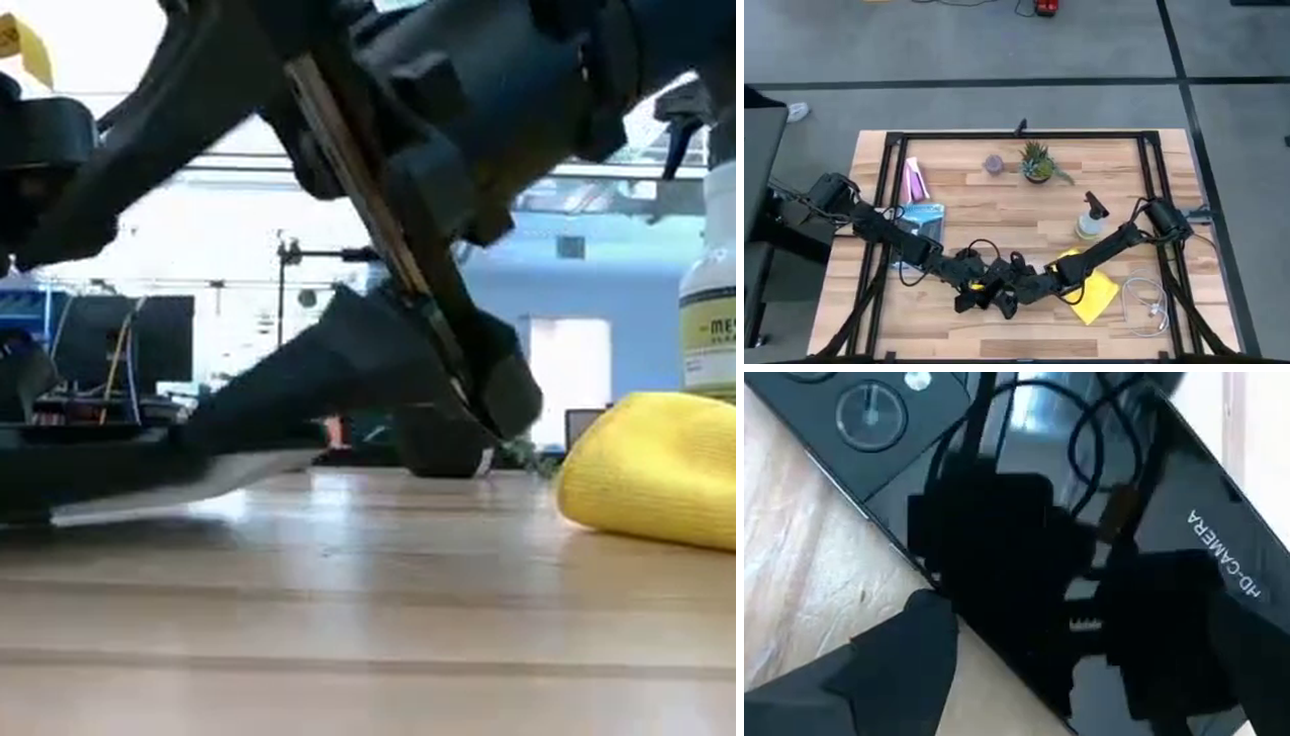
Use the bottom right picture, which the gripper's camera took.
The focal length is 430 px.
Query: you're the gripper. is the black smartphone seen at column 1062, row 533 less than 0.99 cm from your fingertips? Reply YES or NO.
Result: NO
